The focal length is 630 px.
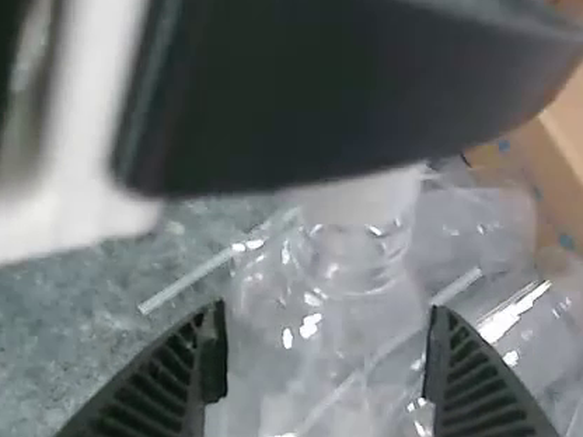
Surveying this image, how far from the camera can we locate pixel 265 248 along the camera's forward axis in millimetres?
239

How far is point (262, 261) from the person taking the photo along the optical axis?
0.24m

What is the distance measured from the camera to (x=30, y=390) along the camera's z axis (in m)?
0.21

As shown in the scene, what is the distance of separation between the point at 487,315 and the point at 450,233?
3.6 centimetres

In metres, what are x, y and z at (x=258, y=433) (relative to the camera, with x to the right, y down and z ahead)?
(-0.011, 0.075, 0.223)

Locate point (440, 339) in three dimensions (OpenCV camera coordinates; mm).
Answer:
(28, 23, 120)

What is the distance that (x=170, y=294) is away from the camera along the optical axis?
0.764ft

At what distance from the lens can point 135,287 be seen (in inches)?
9.09

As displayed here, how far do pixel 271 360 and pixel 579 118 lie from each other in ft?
0.61

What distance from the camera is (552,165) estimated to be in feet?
0.73

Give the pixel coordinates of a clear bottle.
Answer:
[355,245]

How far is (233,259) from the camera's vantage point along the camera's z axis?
0.790 feet

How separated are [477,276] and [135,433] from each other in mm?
187

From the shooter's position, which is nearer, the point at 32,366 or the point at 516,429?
the point at 516,429

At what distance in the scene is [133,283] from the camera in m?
0.23

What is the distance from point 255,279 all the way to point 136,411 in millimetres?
135

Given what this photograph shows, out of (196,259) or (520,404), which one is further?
(196,259)

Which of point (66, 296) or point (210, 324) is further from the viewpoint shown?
point (66, 296)
